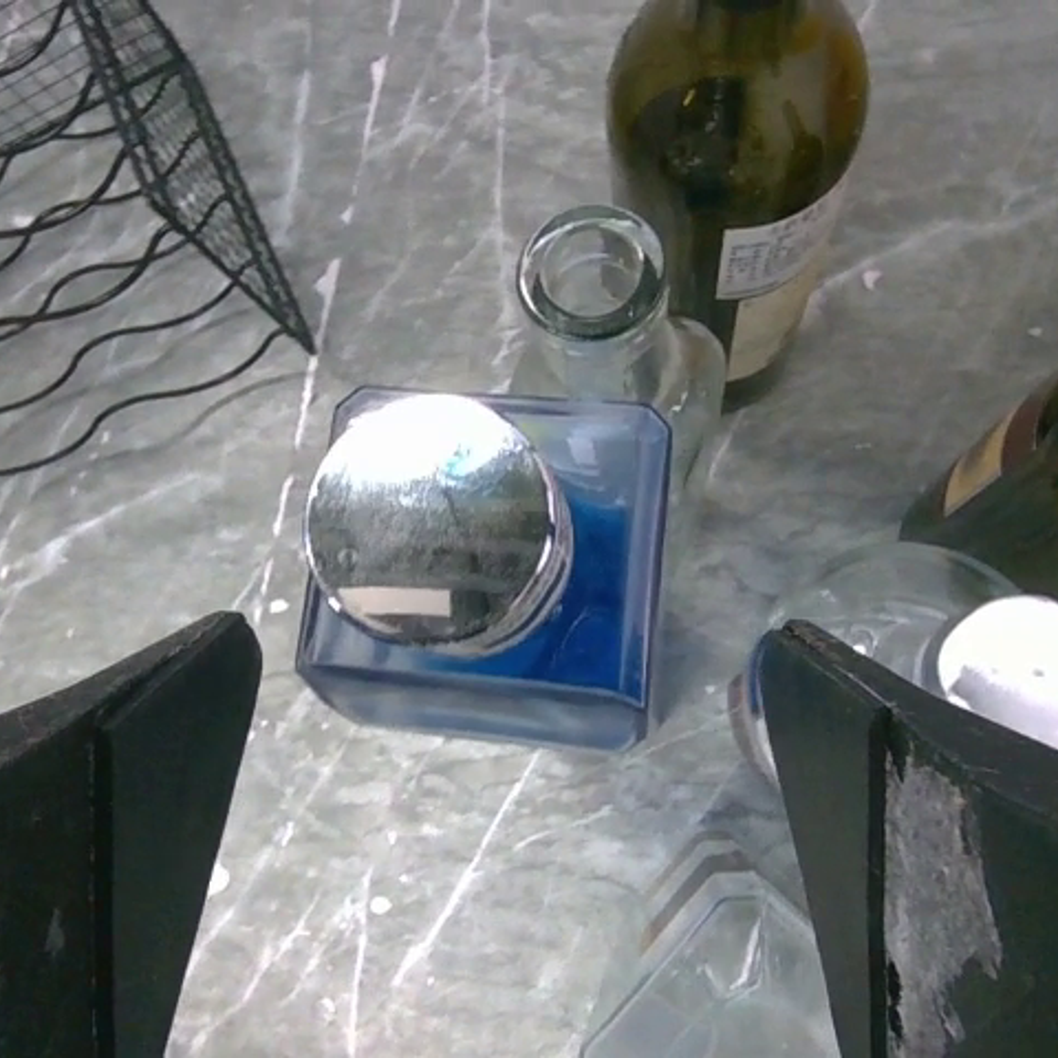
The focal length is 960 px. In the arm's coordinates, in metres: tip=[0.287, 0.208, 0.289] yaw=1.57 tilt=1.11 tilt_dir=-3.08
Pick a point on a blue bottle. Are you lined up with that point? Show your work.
Blue bottle: at (483, 501)
Where the gripper would land if lowered vertically: (507, 644)
Error right in the picture ≈ 0.002 m
Error up in the picture ≈ 0.015 m
Picture right, in the arm's axes = (cos(yaw), sin(yaw)) = (cos(1.57), sin(1.57)) = (0.001, 1.000)
Picture up, in the arm's axes = (-sin(yaw), cos(yaw)) = (-1.000, 0.001)
Move = error right × picture right + error up × picture up = 0.002 × (0.001, 1.000) + 0.015 × (-1.000, 0.001) = (-0.015, 0.002) m
Target = tip + move = (0.287, 0.208) + (-0.015, 0.002) = (0.272, 0.210) m
Distance to move = √((-0.015)² + 0.002²) = 0.015 m
Lined up (within 0.02 m)? 0.015 < 0.02, so yes
